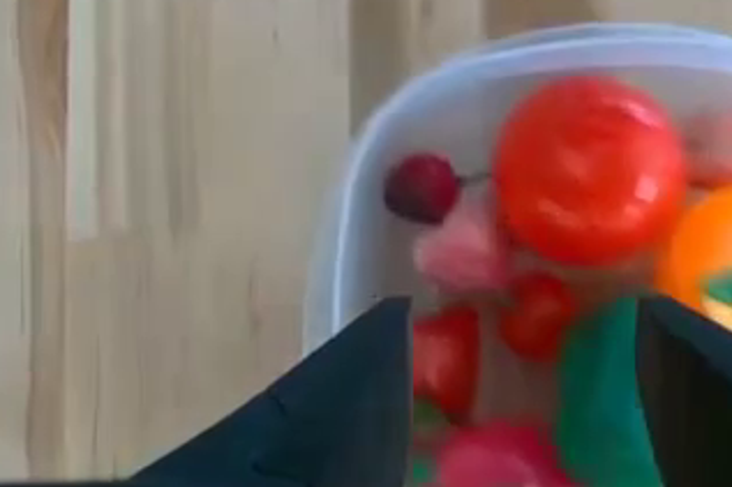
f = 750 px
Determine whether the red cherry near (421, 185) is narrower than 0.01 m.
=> No.
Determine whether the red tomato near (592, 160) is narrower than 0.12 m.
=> Yes.
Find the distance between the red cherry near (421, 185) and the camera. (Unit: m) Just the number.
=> 0.217
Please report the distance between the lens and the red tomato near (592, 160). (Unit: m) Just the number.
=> 0.194
